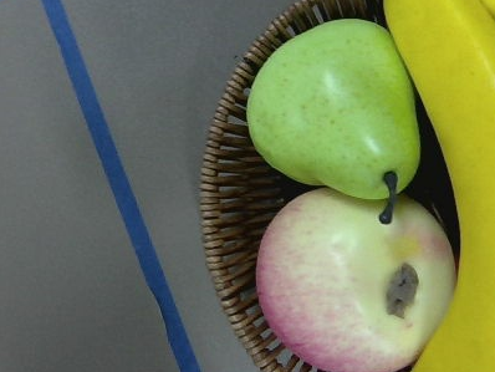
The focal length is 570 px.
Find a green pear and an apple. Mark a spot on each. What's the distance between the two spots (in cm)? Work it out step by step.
Green pear: pixel (330, 106), depth ~ 22.3 cm
Apple: pixel (355, 289), depth ~ 21.7 cm
Offset across the image ~ 7.0 cm
Depth offset = 22.3 - 21.7 = 0.6 cm
Distance = sqrt(offset across the image**2 + depth offset**2) = sqrt(7.0**2 + 0.6**2) = 7.0 cm
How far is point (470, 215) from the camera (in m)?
0.202
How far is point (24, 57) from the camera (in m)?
0.310
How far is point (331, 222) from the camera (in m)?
0.227
